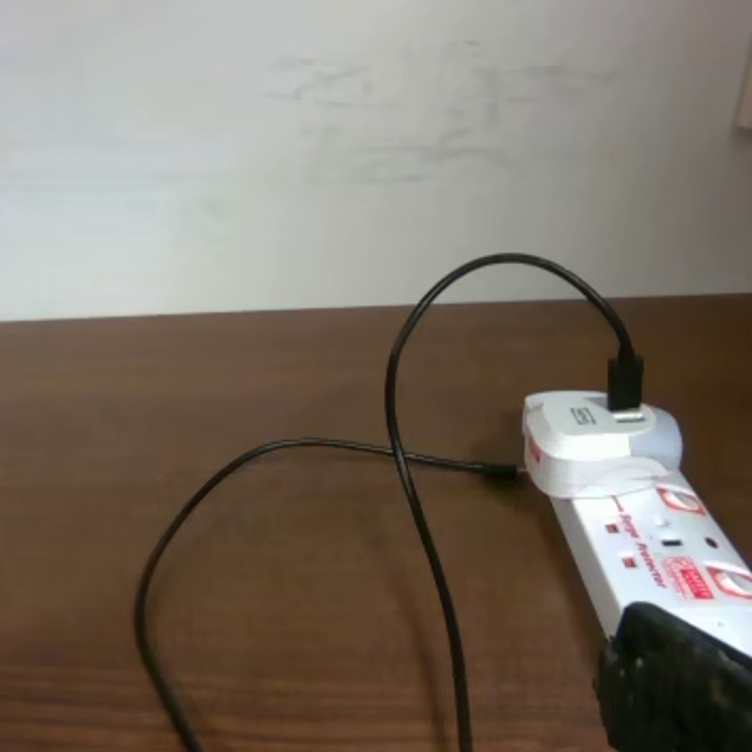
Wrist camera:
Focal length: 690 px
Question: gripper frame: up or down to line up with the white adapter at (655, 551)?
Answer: down

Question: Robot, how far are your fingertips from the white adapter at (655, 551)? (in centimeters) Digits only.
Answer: 26.7

